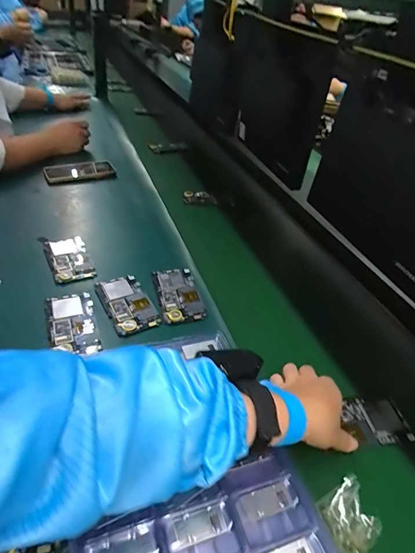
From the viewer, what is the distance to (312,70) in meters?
0.77

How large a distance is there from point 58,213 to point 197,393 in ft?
2.08

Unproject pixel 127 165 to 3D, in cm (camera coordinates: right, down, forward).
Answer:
(-20.6, -28.7, 99.6)

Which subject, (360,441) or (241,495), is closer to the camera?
(241,495)

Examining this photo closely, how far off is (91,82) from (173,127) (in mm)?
617

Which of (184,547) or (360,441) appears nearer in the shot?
(184,547)

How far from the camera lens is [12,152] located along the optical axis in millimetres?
1005

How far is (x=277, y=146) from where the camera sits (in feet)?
2.99

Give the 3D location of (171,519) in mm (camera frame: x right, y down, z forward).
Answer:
(-31, 210, 333)

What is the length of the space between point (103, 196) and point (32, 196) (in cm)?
16.3

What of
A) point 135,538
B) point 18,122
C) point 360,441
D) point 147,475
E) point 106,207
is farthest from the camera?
point 18,122

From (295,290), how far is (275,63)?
0.54 metres

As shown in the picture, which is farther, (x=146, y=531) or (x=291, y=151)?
(x=291, y=151)

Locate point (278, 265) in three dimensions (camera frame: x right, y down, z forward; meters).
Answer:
(0.175, -0.028, 0.950)

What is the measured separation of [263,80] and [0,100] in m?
0.68

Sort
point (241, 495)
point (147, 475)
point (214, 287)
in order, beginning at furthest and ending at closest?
point (214, 287) > point (241, 495) > point (147, 475)

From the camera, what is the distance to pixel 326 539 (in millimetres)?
330

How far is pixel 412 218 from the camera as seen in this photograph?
1.915 feet

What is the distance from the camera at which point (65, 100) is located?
4.345 feet

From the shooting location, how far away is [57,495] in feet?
0.77

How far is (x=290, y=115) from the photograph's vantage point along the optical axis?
0.87 m

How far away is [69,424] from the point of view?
23.6 centimetres

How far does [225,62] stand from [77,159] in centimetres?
53.5
